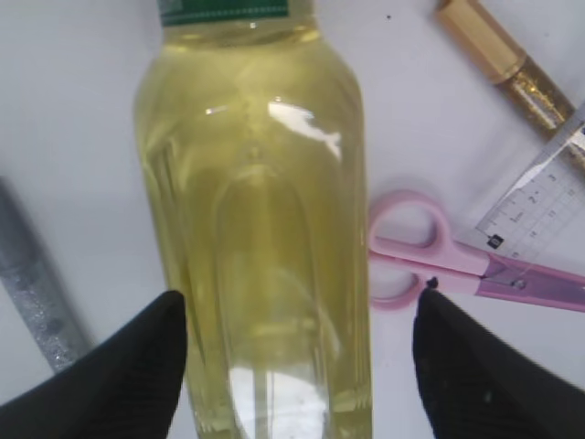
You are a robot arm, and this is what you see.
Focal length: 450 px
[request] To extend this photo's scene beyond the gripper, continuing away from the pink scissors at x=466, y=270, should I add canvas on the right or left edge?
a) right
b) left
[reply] b
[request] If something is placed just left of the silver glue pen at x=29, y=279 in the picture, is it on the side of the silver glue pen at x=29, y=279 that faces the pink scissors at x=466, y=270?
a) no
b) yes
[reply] a
